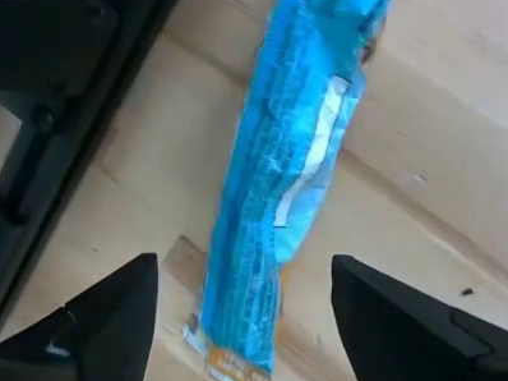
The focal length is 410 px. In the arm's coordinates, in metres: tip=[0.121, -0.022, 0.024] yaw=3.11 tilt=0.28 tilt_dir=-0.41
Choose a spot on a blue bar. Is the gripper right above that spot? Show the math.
Blue bar: at (286, 184)
Where the gripper would land: (249, 260)
Offset right in the picture ≈ 0.009 m
Offset up in the picture ≈ 0.021 m
Picture right, in the arm's axes = (cos(yaw), sin(yaw)) = (cos(3.11), sin(3.11)) = (-1.000, 0.032)
Picture up, in the arm's axes = (-sin(yaw), cos(yaw)) = (-0.032, -1.000)
Move = offset right · picture right + offset up · picture up = 0.009 · (-1.000, 0.032) + 0.021 · (-0.032, -1.000) = (-0.010, -0.021) m
Goal = tip + move = (0.121, -0.022) + (-0.010, -0.021) = (0.111, -0.043) m
Length of the move = √((-0.010)² + (-0.021)²) = 0.023 m
Lined up (within 0.02 m)? 0.023 ≥ 0.02, so no
